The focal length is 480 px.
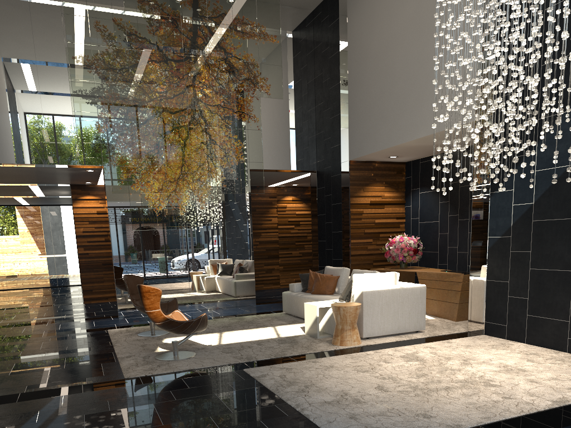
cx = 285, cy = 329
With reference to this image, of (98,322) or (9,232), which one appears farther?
(9,232)

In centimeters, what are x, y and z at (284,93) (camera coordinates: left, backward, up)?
(3, -984, 484)

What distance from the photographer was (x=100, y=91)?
7727 mm

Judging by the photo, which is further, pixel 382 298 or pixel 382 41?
pixel 382 41

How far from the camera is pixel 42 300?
12861 mm

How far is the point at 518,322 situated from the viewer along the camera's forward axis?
234 inches

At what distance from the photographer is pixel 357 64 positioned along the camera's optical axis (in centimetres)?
857

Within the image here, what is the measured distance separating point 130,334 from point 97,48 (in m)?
4.58

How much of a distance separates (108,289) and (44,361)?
6265 mm

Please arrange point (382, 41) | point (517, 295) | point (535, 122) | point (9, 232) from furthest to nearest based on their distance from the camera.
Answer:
point (9, 232)
point (382, 41)
point (517, 295)
point (535, 122)

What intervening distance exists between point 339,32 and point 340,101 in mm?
1214

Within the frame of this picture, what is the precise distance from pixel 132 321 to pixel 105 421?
5.12 meters

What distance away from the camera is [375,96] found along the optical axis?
322 inches

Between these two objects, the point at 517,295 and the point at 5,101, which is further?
the point at 5,101

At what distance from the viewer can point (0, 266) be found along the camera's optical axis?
1622cm

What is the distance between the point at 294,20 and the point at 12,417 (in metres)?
9.33

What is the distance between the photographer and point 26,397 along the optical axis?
14.8 ft

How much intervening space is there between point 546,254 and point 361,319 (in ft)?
7.48

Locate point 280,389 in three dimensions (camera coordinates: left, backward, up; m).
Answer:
(0.04, -4.45, -0.55)

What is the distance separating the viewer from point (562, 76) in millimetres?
4586

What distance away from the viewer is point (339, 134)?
9.38m

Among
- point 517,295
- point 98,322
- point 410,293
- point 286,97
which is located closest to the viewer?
point 517,295

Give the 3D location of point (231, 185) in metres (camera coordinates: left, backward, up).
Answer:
(0.98, -8.80, 2.63)
